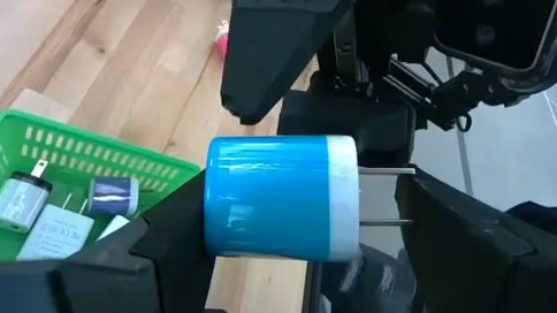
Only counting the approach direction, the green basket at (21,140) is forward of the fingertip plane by 15.6 cm.
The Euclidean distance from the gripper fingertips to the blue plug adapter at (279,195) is 3.2 cm.
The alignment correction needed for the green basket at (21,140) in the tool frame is 20.1 cm left and 5.6 cm down.
